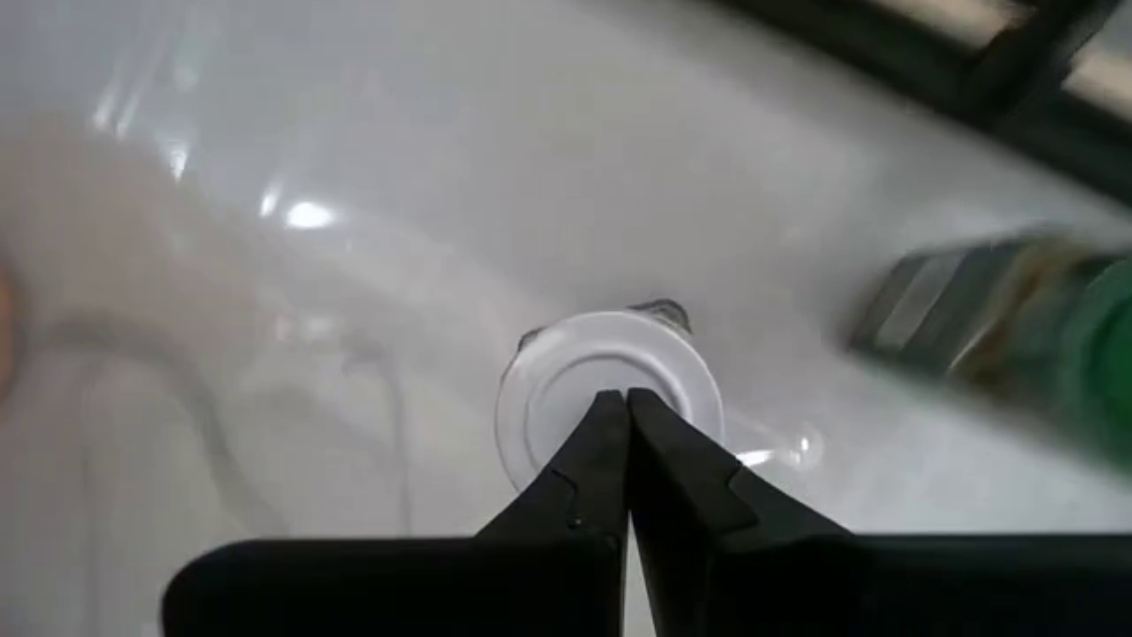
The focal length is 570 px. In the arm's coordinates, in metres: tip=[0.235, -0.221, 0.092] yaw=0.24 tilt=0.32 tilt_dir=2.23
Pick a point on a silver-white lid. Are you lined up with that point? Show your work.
Silver-white lid: at (604, 351)
Going straight down, the gripper lands at: (649, 356)
Error right in the image ≈ -0.007 m
Error up in the image ≈ 0.012 m
Image right, in the arm's axes = (cos(yaw), sin(yaw)) = (cos(0.24), sin(0.24)) = (0.971, 0.238)
Image up, in the arm's axes = (-sin(yaw), cos(yaw)) = (-0.238, 0.971)
Move = error right · image right + error up · image up = -0.007 · (0.971, 0.238) + 0.012 · (-0.238, 0.971) = (-0.010, 0.010) m
New position = tip + move = (0.235, -0.221) + (-0.010, 0.010) = (0.225, -0.211) m
Length of the move = √((-0.010)² + 0.010²) = 0.014 m
Lined up (within 0.02 m)? 0.014 < 0.02, so yes
